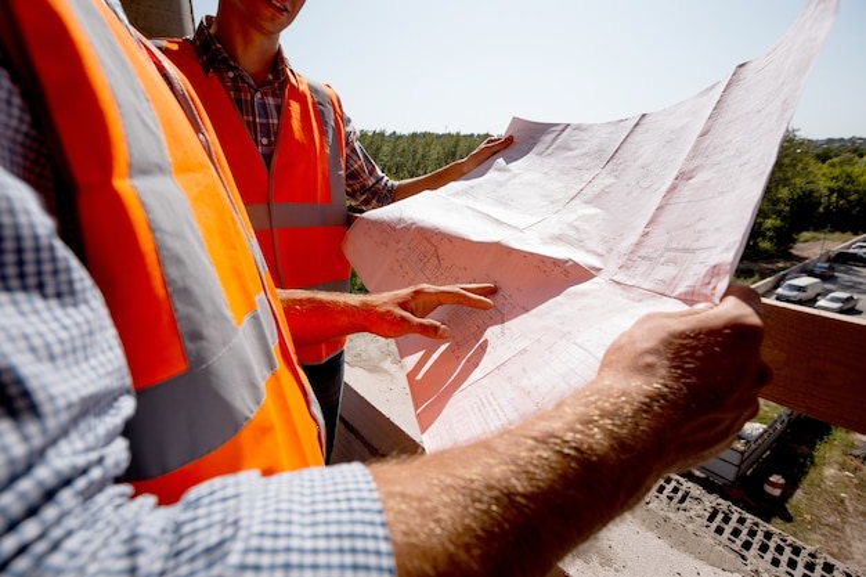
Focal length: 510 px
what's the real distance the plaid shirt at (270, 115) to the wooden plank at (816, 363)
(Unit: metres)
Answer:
0.981 metres.
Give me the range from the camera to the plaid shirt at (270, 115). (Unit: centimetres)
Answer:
101.7 centimetres.
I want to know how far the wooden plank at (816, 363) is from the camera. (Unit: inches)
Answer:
23.7 inches.
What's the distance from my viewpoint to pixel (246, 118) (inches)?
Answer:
39.6 inches.
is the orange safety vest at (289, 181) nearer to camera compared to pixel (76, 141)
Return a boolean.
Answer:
False
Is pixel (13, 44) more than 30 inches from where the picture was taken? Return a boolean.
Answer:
False
